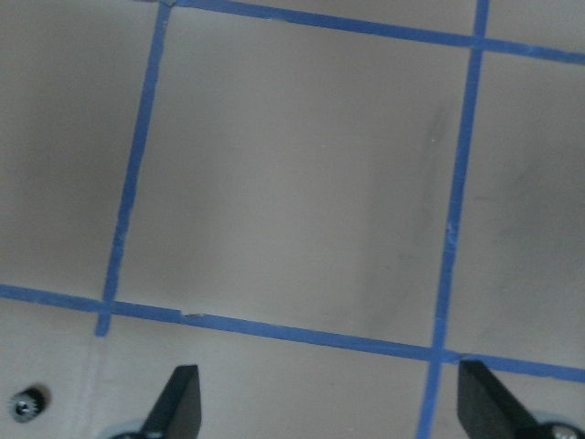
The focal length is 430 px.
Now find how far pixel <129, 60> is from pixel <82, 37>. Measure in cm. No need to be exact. 4 cm
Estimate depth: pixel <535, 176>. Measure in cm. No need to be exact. 32 cm
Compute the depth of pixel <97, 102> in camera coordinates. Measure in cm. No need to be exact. 32 cm
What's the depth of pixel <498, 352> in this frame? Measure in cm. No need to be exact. 31 cm
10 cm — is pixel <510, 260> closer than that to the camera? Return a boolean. False
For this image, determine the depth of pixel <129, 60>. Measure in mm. 322 mm
